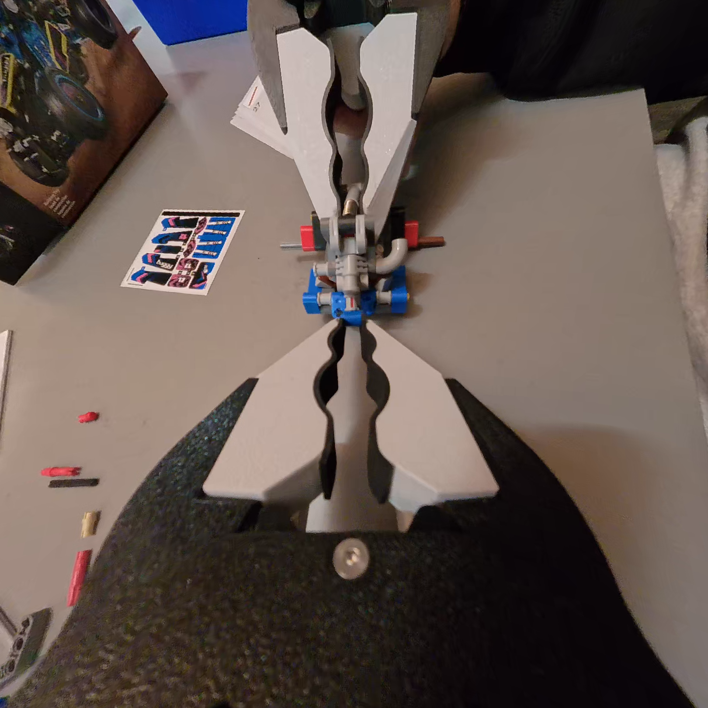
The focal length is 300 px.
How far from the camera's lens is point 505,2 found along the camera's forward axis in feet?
0.574

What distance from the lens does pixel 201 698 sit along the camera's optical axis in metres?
0.037

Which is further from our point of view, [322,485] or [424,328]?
[424,328]

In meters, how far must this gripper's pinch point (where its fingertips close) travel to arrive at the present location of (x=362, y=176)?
0.139

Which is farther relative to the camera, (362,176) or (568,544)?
(362,176)

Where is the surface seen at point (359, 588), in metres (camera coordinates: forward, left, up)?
(0.047, -0.001, -0.037)

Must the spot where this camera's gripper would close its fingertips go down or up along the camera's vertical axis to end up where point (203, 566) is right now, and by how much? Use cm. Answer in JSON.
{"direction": "down", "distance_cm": 4.9}

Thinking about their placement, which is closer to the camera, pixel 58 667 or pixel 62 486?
pixel 58 667

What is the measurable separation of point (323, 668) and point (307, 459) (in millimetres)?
36

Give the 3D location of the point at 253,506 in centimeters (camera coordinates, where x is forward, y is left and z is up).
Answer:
(6.2, 2.1, -3.2)

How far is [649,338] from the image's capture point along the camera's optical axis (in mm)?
141

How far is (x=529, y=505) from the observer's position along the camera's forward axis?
6.2 cm

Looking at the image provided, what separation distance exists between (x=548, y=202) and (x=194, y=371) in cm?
24.4

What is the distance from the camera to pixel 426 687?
0.124 ft

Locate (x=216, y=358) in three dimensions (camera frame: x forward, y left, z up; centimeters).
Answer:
(19.1, 8.9, -0.3)

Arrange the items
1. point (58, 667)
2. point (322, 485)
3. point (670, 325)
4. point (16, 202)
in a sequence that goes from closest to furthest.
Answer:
point (58, 667)
point (322, 485)
point (670, 325)
point (16, 202)

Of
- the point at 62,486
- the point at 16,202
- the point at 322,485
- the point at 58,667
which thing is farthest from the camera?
the point at 16,202

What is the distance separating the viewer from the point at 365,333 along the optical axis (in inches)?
4.84

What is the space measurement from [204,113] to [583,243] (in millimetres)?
368

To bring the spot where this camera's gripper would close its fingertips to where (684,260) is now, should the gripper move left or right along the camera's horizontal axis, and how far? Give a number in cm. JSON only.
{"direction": "right", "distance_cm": 20.2}

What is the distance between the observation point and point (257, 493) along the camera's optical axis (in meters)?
0.064

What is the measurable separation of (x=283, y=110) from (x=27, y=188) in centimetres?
26.2

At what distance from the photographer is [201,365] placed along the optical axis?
0.629ft

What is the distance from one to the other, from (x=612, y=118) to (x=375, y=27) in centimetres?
17.0

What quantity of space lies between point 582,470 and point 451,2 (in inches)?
9.66

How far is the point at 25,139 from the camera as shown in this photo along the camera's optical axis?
24.1cm

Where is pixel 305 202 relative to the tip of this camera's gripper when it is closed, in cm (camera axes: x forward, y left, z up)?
(7.4, 3.7, 10.1)
